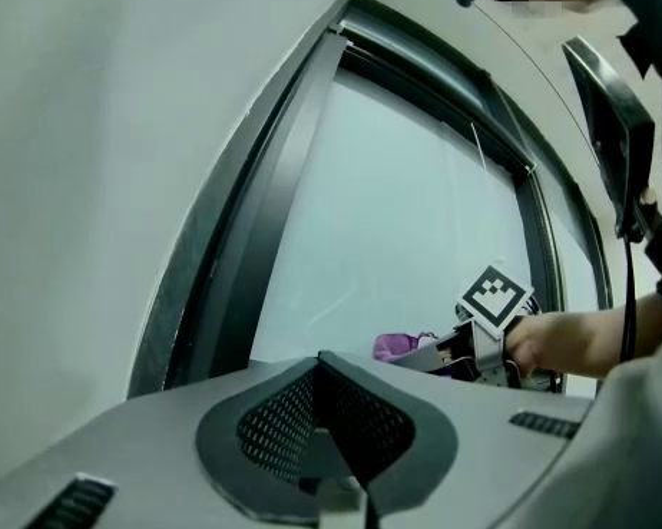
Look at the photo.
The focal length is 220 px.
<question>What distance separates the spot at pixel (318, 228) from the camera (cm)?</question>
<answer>33.7 cm</answer>
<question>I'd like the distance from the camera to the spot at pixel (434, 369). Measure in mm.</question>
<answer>230 mm</answer>
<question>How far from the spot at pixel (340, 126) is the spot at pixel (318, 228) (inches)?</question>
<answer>9.9 in</answer>
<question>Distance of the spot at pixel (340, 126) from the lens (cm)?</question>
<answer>41.0 cm</answer>
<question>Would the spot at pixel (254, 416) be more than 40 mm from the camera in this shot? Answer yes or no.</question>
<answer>Yes</answer>
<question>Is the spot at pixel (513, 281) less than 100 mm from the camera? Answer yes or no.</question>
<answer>No</answer>
